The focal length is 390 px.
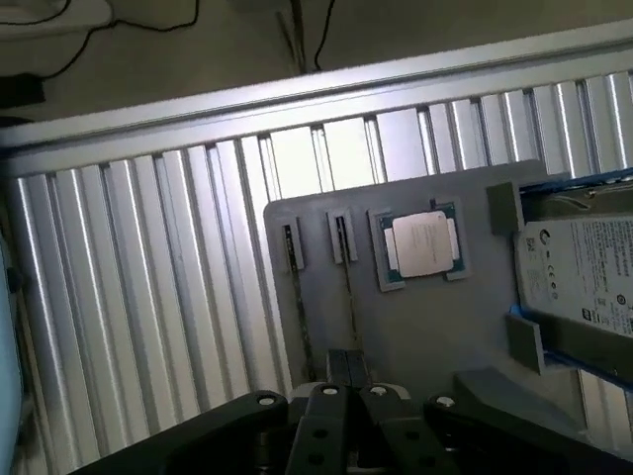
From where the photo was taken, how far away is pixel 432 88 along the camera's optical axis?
28.8cm

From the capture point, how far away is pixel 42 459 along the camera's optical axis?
0.954 ft

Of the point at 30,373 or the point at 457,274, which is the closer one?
the point at 457,274

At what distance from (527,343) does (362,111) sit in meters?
0.197

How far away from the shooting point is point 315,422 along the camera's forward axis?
0.291ft

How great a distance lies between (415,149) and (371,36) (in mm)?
997

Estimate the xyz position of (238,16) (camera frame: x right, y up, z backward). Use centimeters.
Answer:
(-23.5, 69.0, -118.0)

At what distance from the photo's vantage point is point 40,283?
0.289 m

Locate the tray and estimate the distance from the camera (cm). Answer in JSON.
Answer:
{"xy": [415, 327], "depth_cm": 28.1}

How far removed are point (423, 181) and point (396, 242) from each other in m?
0.051

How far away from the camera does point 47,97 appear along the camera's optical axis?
118.4 cm

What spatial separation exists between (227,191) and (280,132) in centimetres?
5.9

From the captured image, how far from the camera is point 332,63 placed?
1.128 metres

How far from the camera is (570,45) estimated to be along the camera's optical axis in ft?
0.932

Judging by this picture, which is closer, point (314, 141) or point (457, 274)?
point (457, 274)

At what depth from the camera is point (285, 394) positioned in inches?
11.52

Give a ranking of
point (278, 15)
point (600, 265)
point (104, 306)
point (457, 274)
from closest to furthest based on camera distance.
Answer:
1. point (600, 265)
2. point (457, 274)
3. point (104, 306)
4. point (278, 15)

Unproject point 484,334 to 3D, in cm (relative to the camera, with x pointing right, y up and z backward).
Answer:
(12.2, -6.7, -28.1)
